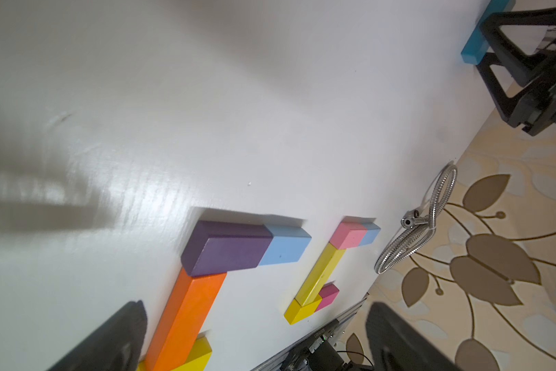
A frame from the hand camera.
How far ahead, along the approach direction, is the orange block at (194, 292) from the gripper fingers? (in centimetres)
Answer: 4.1 centimetres
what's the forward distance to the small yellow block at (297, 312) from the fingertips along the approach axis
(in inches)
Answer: 5.4 inches
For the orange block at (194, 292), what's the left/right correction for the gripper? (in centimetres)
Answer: left by 4.1 centimetres
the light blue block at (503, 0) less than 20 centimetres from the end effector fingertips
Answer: no
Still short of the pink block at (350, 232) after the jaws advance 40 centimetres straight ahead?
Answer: no
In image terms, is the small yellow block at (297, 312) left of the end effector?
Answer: no
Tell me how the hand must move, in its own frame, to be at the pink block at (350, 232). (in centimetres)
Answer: right by 11.1 centimetres, down by 8.4 centimetres and forward by 15.8 centimetres
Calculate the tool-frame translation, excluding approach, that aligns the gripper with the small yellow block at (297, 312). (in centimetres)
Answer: right by 5.3 centimetres and down by 19.0 centimetres
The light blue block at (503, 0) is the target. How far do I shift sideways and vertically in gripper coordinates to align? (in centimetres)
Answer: right by 25.0 centimetres and up by 13.8 centimetres
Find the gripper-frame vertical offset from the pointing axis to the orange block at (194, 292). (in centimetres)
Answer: down by 3.8 centimetres
